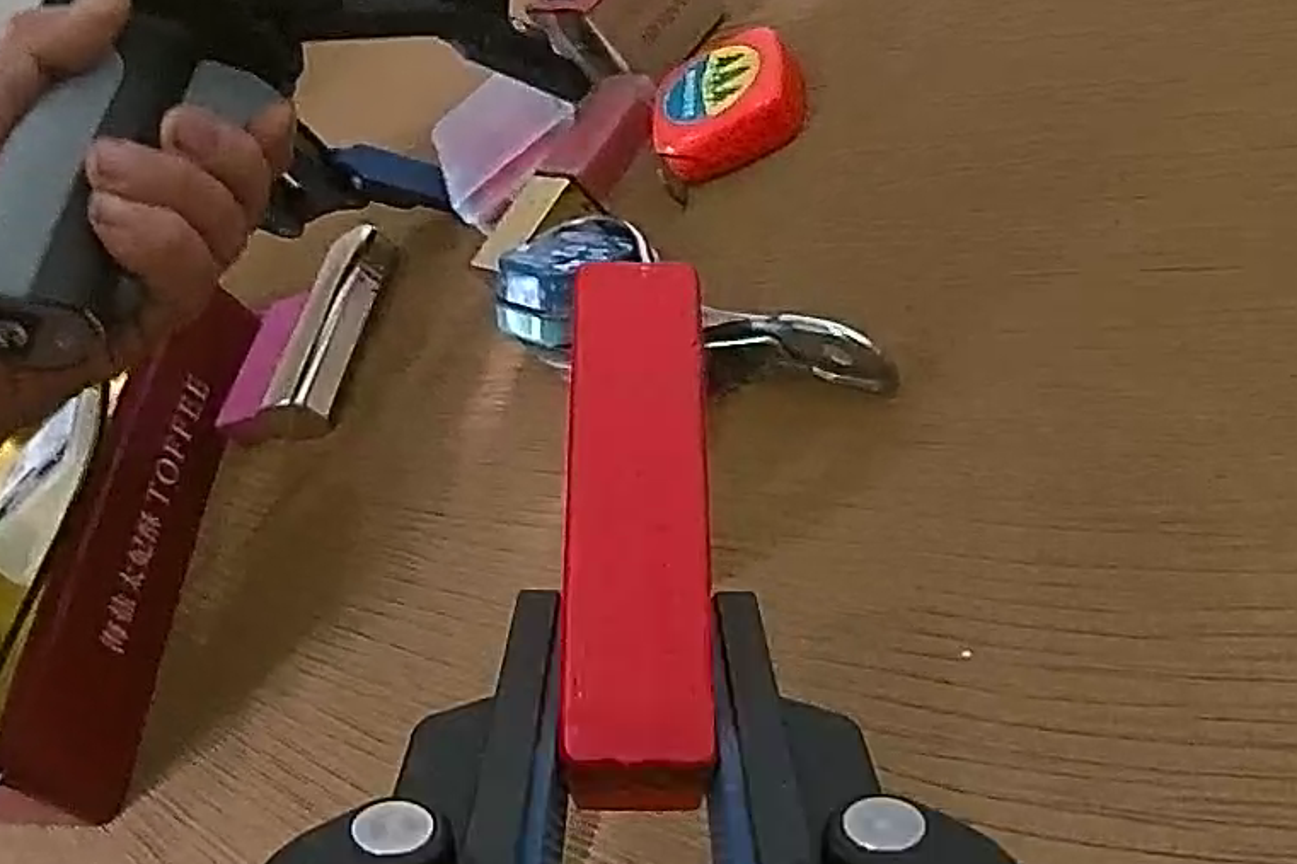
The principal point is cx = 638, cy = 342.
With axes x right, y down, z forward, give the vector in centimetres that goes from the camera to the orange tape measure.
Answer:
(2.6, -6.8, 29.0)
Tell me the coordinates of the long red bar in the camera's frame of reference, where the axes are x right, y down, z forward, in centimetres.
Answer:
(0.0, 1.5, 10.3)
